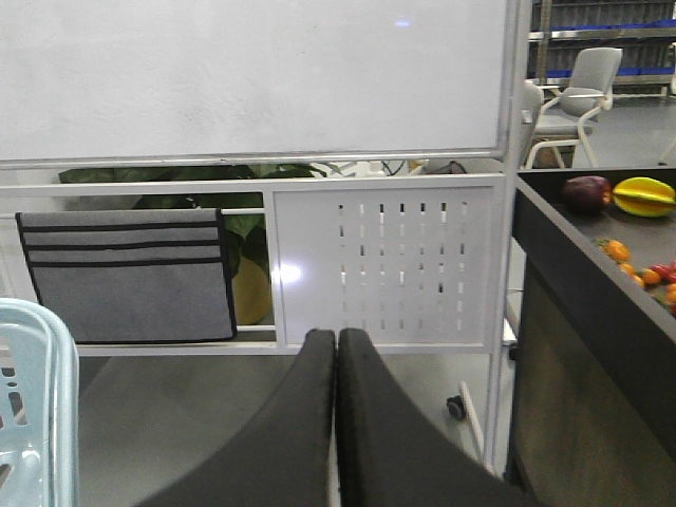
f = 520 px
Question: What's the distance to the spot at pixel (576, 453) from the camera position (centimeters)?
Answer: 86.4

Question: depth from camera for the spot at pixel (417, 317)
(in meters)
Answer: 1.098

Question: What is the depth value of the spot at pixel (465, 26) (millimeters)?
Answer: 891

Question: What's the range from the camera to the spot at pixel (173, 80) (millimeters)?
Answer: 934

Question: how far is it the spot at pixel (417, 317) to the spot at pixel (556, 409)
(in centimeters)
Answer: 30.6

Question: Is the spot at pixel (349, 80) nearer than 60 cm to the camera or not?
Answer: No

